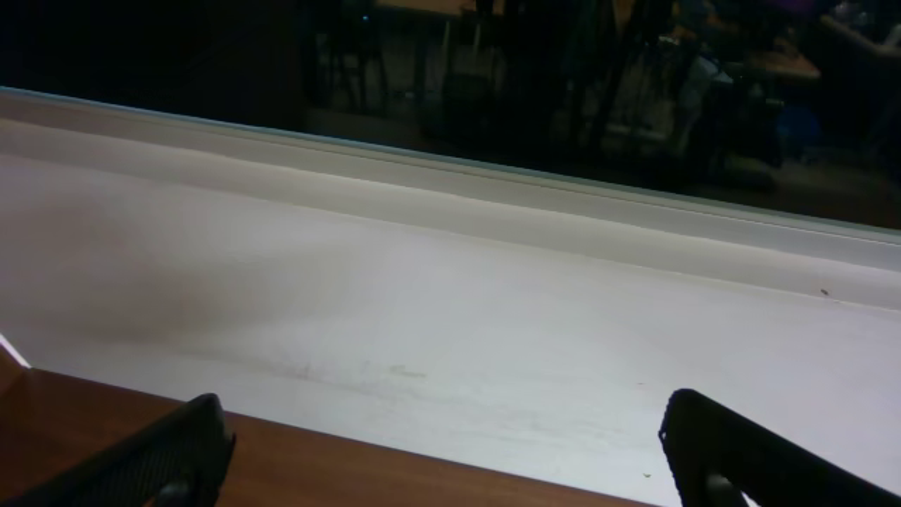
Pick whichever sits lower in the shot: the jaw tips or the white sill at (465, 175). In the shot, the jaw tips appear lower than the white sill at (465, 175).
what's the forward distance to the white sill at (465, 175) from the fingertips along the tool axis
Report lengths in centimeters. The white sill at (465, 175): 25.7 centimeters.
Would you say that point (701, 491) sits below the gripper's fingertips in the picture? Yes.
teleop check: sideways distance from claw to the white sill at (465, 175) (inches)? Close to 0.4 inches right.
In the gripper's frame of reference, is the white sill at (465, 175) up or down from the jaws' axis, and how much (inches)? Go 0.9 inches down.
